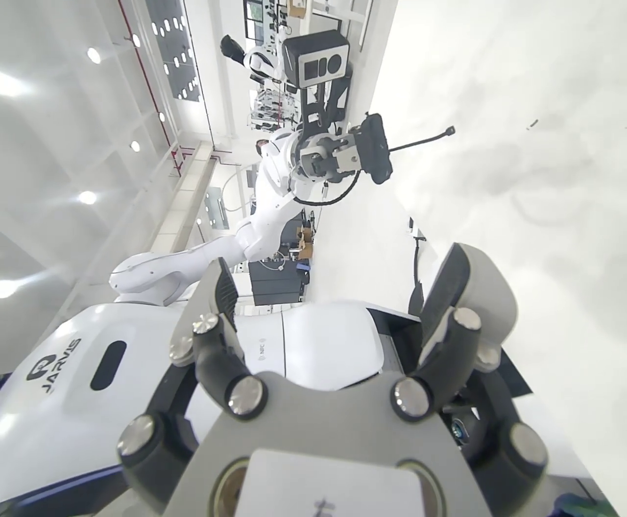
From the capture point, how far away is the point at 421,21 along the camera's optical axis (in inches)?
16.20

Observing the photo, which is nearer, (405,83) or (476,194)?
(476,194)

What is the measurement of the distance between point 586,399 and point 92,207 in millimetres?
6330

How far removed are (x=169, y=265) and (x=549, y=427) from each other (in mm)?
704

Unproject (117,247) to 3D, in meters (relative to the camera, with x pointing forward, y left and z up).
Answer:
(4.591, 4.518, -0.131)

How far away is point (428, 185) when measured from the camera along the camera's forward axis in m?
0.39

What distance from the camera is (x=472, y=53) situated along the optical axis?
304mm

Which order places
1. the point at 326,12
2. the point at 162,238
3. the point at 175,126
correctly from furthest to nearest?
1. the point at 175,126
2. the point at 162,238
3. the point at 326,12

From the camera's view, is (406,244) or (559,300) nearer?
(559,300)

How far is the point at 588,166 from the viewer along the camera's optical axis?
0.20 metres

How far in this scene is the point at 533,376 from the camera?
0.785 ft

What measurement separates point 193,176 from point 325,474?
744.2 centimetres

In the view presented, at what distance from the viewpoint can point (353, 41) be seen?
2.62m

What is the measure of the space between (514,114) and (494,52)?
0.307 ft

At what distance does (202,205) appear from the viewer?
19.452ft

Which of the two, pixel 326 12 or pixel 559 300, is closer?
pixel 559 300

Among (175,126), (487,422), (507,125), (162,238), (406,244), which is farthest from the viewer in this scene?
(175,126)

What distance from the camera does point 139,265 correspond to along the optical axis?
498 mm

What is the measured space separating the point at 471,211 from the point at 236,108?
744.6cm

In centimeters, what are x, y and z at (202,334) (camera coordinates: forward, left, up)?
(7.7, 4.6, -3.3)

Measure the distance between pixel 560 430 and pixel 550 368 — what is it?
0.06m

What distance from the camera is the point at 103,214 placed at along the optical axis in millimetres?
4421

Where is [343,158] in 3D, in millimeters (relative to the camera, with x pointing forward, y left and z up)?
(218, -11, 83)
